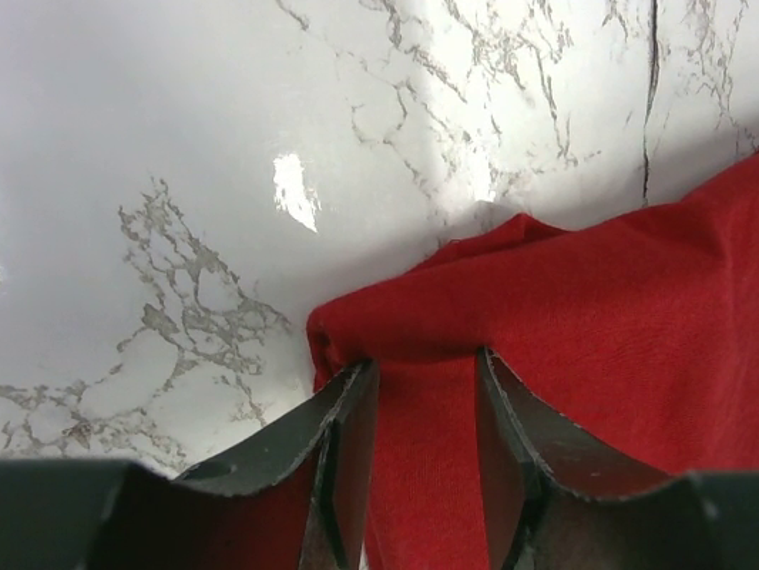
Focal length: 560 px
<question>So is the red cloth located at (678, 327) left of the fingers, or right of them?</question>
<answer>right</answer>
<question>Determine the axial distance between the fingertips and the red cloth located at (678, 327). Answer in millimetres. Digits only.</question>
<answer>19</answer>
